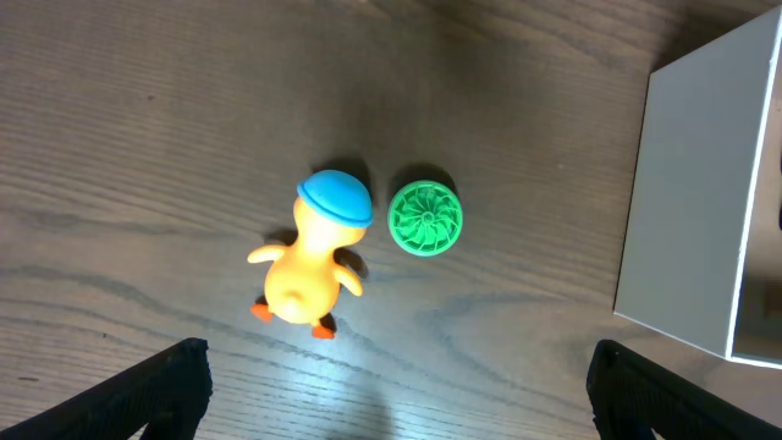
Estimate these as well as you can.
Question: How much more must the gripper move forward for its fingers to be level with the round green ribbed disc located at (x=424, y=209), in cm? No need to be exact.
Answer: 17 centimeters

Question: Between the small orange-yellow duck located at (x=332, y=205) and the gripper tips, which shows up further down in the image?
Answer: the gripper tips

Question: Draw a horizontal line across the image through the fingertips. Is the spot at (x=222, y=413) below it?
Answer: yes

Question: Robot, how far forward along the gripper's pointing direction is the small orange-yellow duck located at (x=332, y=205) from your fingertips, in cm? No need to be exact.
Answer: 16 centimeters

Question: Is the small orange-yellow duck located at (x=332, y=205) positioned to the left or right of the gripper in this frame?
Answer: left

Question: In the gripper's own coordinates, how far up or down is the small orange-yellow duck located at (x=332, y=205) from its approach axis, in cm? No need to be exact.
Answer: 3 centimeters down

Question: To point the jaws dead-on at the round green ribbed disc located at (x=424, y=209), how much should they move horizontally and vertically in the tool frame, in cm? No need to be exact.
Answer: 2 centimeters to the right, 4 centimeters down

